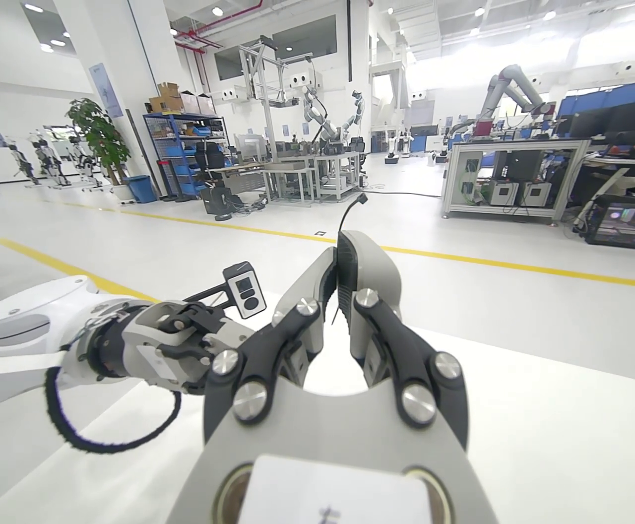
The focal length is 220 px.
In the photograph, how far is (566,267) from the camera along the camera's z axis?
1797 millimetres

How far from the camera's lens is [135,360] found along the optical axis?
0.18 meters

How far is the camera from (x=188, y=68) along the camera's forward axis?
5.85 m

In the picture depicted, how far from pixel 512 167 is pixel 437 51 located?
4.62m

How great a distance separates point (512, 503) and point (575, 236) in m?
3.01

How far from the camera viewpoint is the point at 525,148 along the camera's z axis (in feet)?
7.96

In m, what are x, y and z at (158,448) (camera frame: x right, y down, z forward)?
(-0.262, 0.299, 0.324)

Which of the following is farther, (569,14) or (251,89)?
(569,14)

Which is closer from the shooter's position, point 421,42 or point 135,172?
point 135,172

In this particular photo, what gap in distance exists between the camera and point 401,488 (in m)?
0.04

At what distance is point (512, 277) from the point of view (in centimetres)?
173.6

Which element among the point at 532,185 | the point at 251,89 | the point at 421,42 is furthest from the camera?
the point at 421,42

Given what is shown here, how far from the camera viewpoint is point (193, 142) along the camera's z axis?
14.565 feet

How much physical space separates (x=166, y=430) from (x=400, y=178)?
5.42 m

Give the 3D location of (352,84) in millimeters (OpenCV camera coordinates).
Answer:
(406, -4050, 5554)

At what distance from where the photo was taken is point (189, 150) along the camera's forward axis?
4350 mm

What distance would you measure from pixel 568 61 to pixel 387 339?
669.5cm
